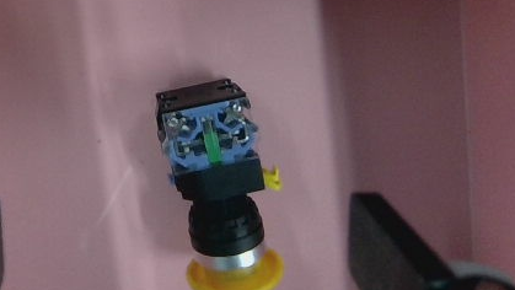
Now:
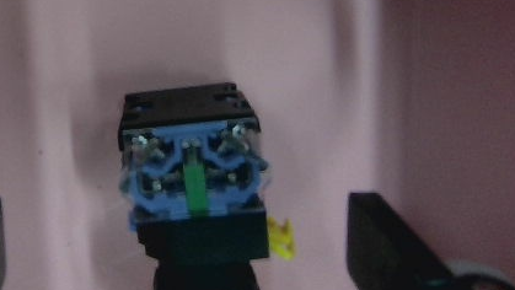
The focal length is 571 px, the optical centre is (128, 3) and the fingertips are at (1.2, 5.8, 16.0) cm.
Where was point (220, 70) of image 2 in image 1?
[218, 71]
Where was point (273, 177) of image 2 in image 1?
[262, 135]
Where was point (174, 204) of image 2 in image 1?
[200, 159]
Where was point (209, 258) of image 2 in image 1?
[226, 193]
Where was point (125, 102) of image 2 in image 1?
[157, 98]
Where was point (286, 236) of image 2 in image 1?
[275, 176]
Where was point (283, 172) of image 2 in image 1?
[268, 132]
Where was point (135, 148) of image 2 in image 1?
[171, 125]
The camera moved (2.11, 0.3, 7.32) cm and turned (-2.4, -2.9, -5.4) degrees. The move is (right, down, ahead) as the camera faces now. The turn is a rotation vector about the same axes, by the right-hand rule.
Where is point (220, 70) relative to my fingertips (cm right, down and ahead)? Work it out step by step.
Same point in image 1: (218, 71)
Lens distortion: small
Without the rotation = (218, 71) rotated by (2.4, 2.9, 5.4) degrees = (242, 57)
Shift in x = 242 − 220 = 22 px
Pixels from centre = 242 − 128 = 114 px
Depth = (focal length × move right − pixels from centre × move ahead) / shift = (571 × 2.11 − 114 × 7.32) / 22 = (1204.81 − 834.48) / 22 = 370.33 / 22 = 16.8 cm
Right of the camera = (x − centre x) × depth / focal length = (220 − 128) × 16.8 / 571 = 2.7 cm
Down from the camera = (y − centre y) × depth / focal length = (70 − 3) × 16.8 / 571 = 2.0 cm
Offset = (right, down, depth) − fingertips = (2.7, 2.0, 16.8) − (1.2, 5.8, 16.0) = (1.5, -3.8, 0.8) cm
Between the fingers? no
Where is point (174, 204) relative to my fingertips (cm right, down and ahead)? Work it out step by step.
Same point in image 1: (200, 159)
Lens distortion: small
Without the rotation = (200, 159) rotated by (2.4, 2.9, 5.4) degrees = (215, 142)
Shift in y = 142 − 204 = -62 px
Pixels from centre = 142 − 3 = 139 px
Depth = (focal length × move down − pixels from centre × move ahead) / shift = (571 × 0.3 − 139 × 7.32) / (-62) = (171.3 − 1017.48) / (-62) = -846.18 / (-62) = 13.6 cm
Right of the camera = (x − centre x) × depth / focal length = (174 − 128) × 13.6 / 571 = 1.1 cm
Down from the camera = (y − centre y) × depth / focal length = (204 − 3) × 13.6 / 571 = 4.8 cm
Offset = (right, down, depth) − fingertips = (1.1, 4.8, 13.6) − (1.2, 5.8, 16.0) = (-0.1, -1.0, -2.4) cm
Between the fingers? maybe
